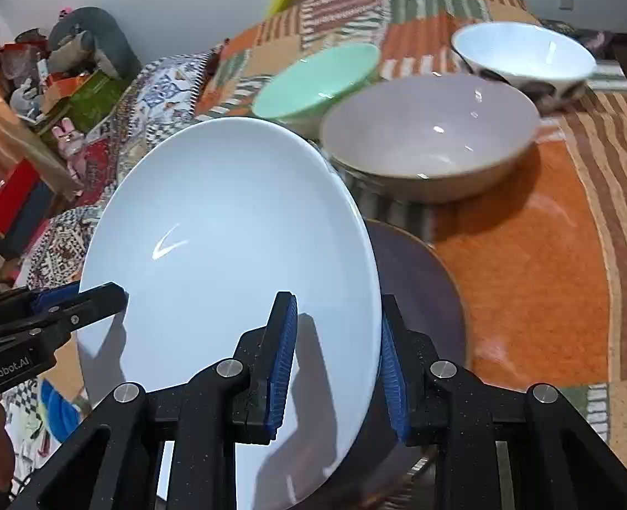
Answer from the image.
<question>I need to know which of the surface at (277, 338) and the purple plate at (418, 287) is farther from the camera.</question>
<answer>The purple plate at (418, 287)</answer>
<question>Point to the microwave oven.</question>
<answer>Not visible</answer>
